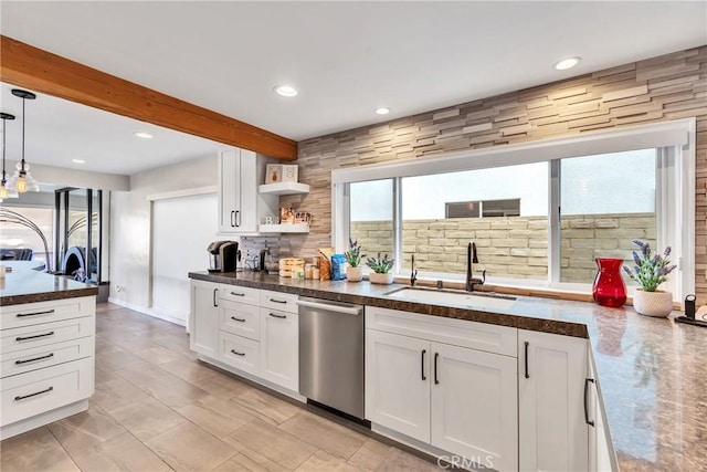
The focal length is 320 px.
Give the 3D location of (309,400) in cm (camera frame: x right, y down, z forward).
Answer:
(-35, 130, 254)

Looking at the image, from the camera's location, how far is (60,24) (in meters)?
1.58

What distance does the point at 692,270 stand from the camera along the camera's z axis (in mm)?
1757

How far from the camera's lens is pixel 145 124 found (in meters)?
3.14

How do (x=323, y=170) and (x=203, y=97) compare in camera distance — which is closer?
(x=203, y=97)

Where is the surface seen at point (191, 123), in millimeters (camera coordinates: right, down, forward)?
(-1290, -898, 2553)

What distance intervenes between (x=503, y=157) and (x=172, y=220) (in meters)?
4.88

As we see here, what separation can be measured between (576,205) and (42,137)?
203 inches

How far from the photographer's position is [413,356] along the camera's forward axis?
1.97 metres

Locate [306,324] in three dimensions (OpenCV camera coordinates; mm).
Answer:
(-358, 675, 2445)

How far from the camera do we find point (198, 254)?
471 cm

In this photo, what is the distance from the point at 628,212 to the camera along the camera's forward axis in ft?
6.63

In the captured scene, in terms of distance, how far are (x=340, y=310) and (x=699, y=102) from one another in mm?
2387

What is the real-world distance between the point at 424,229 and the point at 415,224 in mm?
97

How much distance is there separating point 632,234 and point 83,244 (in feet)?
29.5

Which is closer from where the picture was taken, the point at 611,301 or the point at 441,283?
the point at 611,301

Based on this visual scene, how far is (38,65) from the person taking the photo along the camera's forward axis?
69.7 inches

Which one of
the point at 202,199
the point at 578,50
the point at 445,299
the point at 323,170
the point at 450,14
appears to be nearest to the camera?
the point at 450,14

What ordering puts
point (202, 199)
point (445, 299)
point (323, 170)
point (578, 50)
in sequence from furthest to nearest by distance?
point (202, 199) → point (323, 170) → point (445, 299) → point (578, 50)

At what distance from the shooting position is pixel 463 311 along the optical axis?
5.86ft

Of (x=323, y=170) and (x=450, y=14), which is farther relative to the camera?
(x=323, y=170)

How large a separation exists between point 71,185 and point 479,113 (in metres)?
6.13

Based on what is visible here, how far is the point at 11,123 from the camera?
303 cm
